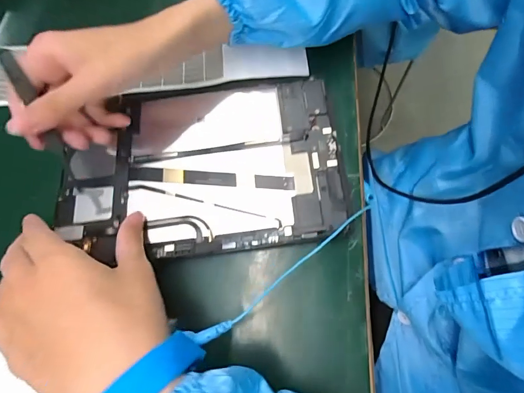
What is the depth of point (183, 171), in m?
0.290
